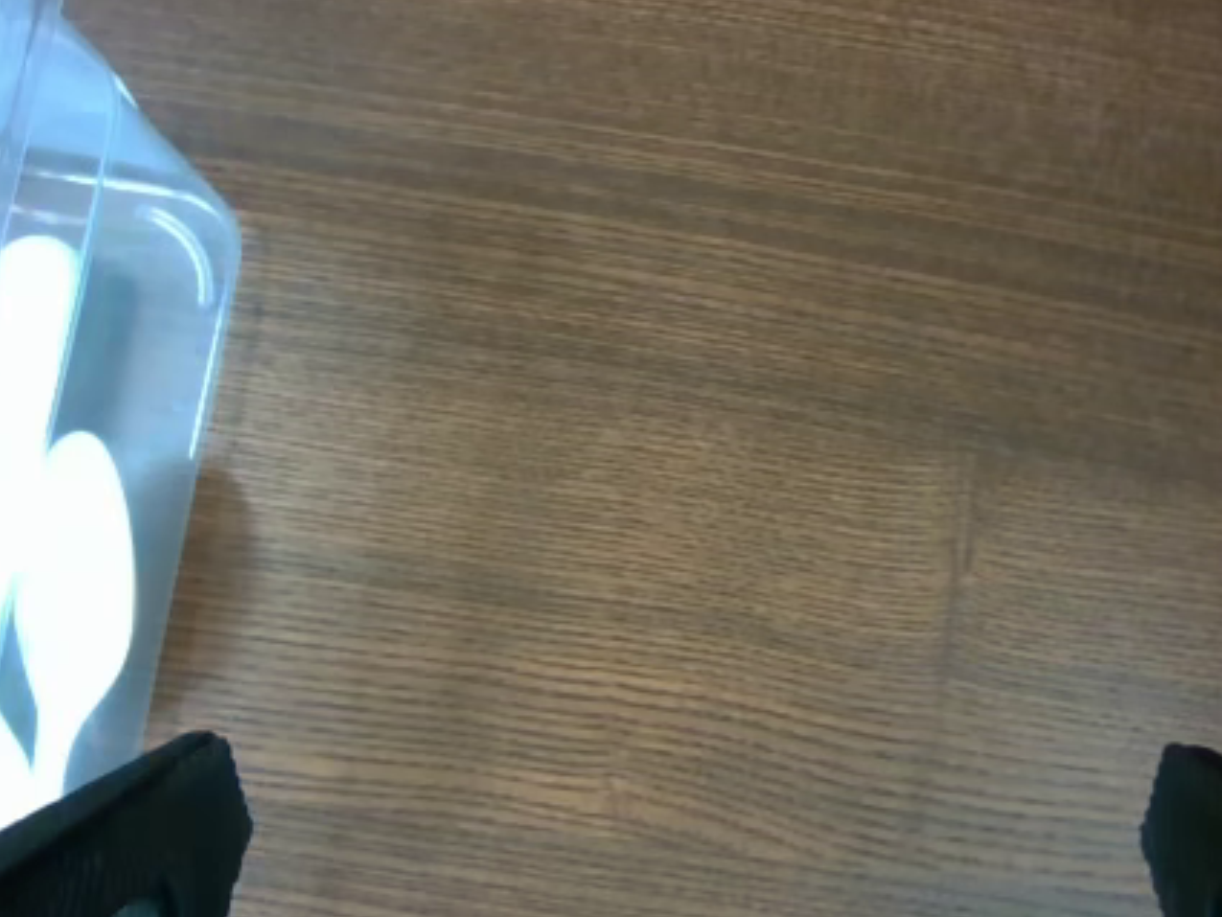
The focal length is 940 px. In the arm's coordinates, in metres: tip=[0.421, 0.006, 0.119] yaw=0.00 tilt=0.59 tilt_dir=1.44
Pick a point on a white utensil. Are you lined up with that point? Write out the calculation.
White utensil: pixel (79, 559)
Going straight down, the gripper lands at: (649, 674)
Offset right in the picture: about -0.123 m
Offset up in the picture: about 0.025 m
Picture right, in the arm's axes = (cos(yaw), sin(yaw)) = (cos(0.00), sin(0.00)) = (1.000, 0.000)
Picture up, in the arm's axes = (-sin(yaw), cos(yaw)) = (0.000, 1.000)
Move = offset right * picture right + offset up * picture up = -0.123 * (1.000, 0.000) + 0.025 * (0.000, 1.000) = (-0.123, 0.025) m
Target = tip + move = (0.421, 0.006) + (-0.123, 0.025) = (0.298, 0.031) m
Length of the move = sqrt((-0.123)^2 + 0.025^2) = 0.126 m
Lined up (within 0.02 m)? 0.126 >= 0.02, so no
